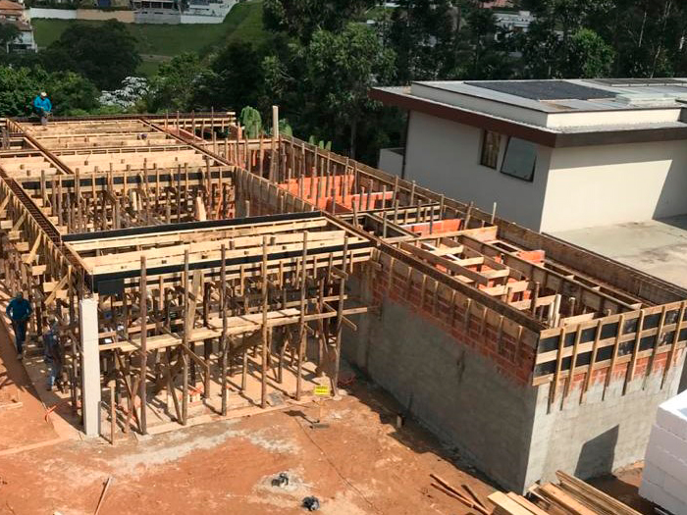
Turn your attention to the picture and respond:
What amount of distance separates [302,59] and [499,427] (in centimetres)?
3219

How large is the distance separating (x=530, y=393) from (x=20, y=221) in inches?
478

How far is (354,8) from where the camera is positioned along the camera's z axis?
4506 centimetres

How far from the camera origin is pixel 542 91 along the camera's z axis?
89.5 ft

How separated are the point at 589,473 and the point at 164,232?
1029cm

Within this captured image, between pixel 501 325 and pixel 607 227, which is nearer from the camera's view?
pixel 501 325

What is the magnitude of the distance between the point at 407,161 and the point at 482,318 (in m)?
15.2

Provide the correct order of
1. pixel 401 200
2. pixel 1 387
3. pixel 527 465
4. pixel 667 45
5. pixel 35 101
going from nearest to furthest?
pixel 527 465 < pixel 1 387 < pixel 401 200 < pixel 35 101 < pixel 667 45

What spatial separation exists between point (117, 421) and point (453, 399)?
6899 millimetres

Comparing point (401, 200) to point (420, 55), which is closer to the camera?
point (401, 200)

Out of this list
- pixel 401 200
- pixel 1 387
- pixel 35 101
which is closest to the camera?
pixel 1 387

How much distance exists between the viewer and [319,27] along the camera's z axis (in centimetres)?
4297

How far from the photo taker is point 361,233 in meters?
17.9

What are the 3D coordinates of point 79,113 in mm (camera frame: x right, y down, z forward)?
(-17822, -9758, 50969)

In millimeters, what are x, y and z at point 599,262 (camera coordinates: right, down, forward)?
(5884, 113, 17344)

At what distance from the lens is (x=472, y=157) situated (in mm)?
25797

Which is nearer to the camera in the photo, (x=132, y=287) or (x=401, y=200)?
(x=132, y=287)

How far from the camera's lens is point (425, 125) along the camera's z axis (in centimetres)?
2767

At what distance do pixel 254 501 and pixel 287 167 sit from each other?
16.9 meters

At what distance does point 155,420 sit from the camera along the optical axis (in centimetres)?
1559

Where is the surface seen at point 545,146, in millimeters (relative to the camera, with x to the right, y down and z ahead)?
(6059, -3332, 22641)

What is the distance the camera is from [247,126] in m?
40.2

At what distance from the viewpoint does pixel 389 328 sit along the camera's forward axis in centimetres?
1738
